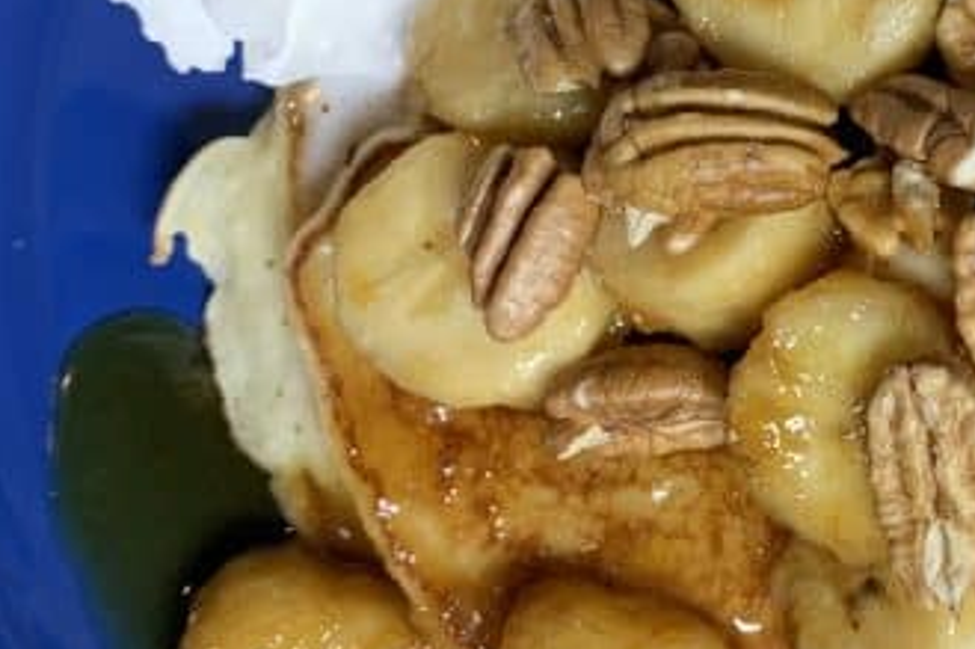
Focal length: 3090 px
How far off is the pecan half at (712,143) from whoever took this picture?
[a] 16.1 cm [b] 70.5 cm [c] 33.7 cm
c
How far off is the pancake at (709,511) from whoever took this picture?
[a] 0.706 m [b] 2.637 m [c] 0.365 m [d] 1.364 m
c
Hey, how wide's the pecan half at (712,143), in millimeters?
16 mm.
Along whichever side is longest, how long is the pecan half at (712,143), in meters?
0.027 m.
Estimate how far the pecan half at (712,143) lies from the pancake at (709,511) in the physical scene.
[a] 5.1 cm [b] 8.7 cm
a
